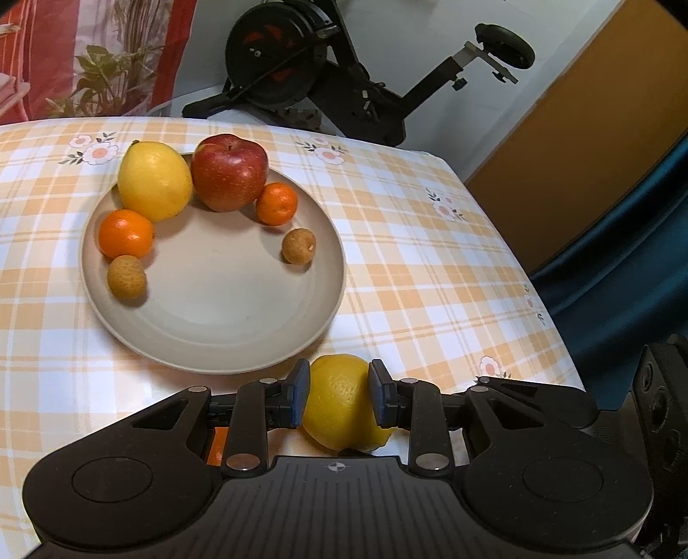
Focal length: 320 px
Question: Give me the difference in range between the spot at pixel (218,77) and the lemon near (154,180), the first being farther.
Answer: roughly 39.9 in

Question: I'm trying to figure out if the beige plate near (223,318) or the checked tablecloth near (430,266) is closer to the camera. Which?
Answer: the beige plate

Question: Checking: how far is the red apple near (229,172) from my camera right now?
Answer: roughly 8.1 in

Question: From the camera's point of view, which is nearer: the exercise bike near (344,86) or the spot at pixel (594,355)?
Answer: the spot at pixel (594,355)

Question: what depth is the spot at pixel (153,321) at
Answer: roughly 7.2 in

